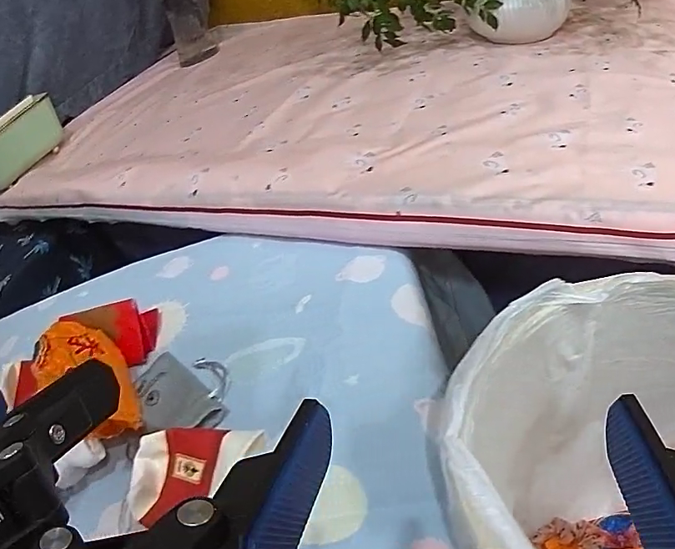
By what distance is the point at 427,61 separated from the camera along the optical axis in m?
0.658

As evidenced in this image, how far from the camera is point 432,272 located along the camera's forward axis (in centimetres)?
46.1

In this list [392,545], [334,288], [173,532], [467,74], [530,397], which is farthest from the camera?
[467,74]

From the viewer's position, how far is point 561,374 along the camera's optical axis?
1.108 ft

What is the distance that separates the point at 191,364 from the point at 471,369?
8.94 inches

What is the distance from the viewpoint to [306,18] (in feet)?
3.574

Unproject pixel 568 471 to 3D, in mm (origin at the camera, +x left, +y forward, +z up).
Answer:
(-194, 394, -175)

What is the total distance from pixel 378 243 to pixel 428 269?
0.054 m

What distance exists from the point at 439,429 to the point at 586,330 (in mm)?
135

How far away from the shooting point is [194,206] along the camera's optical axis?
53.1 cm

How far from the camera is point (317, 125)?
58.1 cm

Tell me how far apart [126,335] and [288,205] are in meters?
0.184

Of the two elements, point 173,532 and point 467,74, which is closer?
point 173,532

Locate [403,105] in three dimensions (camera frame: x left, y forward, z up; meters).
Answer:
(-0.069, 0.562, 0.191)

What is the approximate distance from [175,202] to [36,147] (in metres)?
0.554

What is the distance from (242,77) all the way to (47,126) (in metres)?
0.412

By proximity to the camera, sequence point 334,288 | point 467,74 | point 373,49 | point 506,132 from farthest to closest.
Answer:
point 373,49 → point 467,74 → point 506,132 → point 334,288

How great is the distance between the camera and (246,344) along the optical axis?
39.5 centimetres

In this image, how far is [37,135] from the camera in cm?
85.7

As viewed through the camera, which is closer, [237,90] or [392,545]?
[392,545]

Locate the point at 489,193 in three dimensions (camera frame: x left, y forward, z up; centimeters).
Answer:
(-11.6, 38.4, 6.3)

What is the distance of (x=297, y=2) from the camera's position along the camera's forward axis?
3.576 ft

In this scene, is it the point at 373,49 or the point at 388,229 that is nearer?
the point at 388,229
